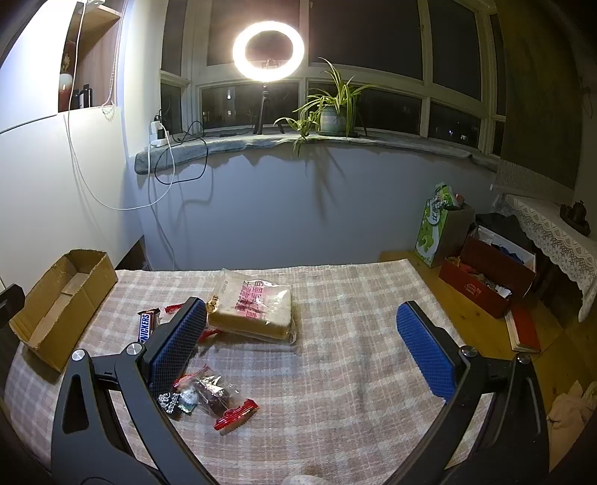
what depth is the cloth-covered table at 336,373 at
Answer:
approx. 232mm
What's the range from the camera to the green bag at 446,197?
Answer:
approx. 698mm
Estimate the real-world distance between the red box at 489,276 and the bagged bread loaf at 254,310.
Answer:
approx. 787mm
